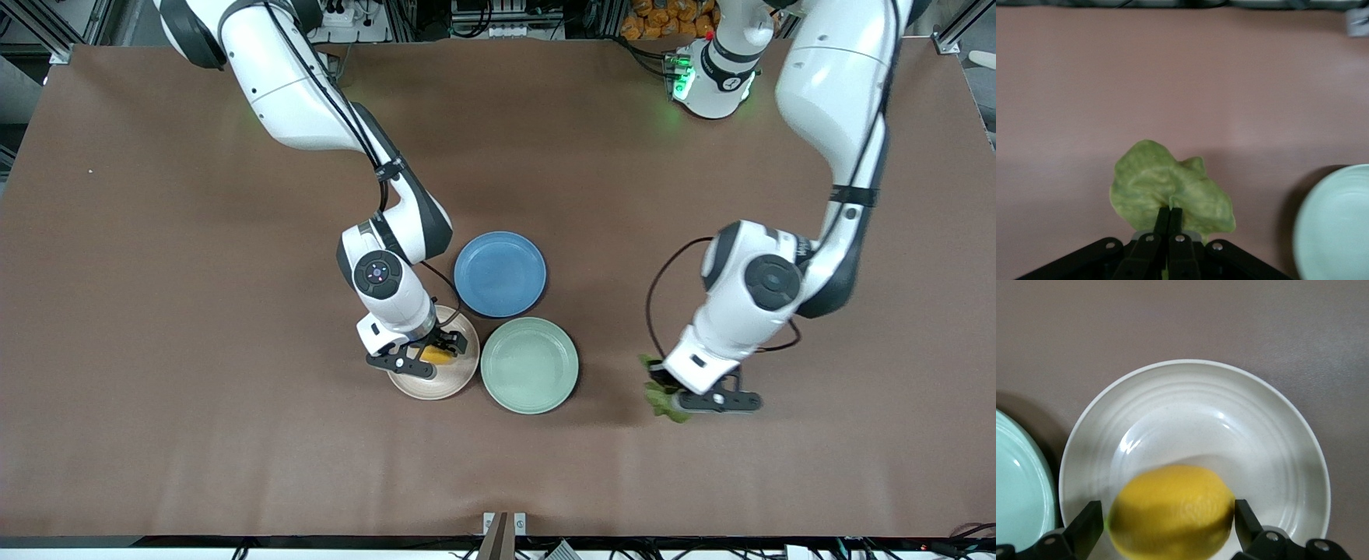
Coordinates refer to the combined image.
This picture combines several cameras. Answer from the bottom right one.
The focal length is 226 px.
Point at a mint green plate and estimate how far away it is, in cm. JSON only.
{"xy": [1013, 479], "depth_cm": 19.6}
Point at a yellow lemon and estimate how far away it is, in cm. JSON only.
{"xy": [1171, 514], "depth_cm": 13.0}
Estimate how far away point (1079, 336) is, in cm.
19.2
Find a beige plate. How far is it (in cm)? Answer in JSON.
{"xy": [1229, 414], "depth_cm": 17.0}
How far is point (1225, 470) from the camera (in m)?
0.172
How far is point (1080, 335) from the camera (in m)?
0.192
